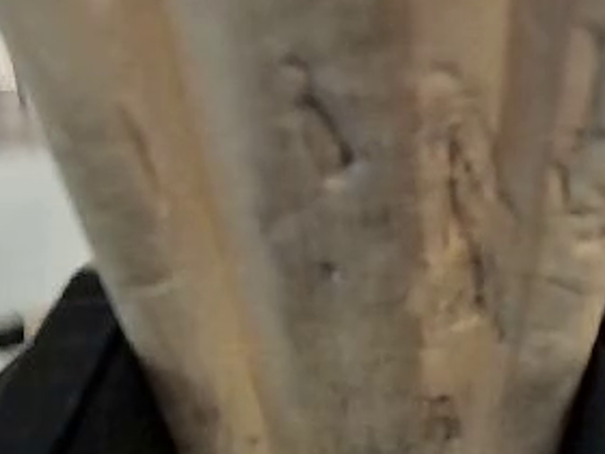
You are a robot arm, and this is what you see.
### What depth would a depth sensor at the camera report for the surface at (x=370, y=372)? Roughly is fine.
6cm

### Okay, how far behind the surface at (x=171, y=5) does the surface at (x=238, y=452) sit? Roughly is fine.
2cm

### I want to know how far the surface at (x=344, y=344) is from the camera. Roughly is fine.
6cm

### how about the surface at (x=359, y=161), is it farther than 9.7cm from the camera
(Y/N)
N

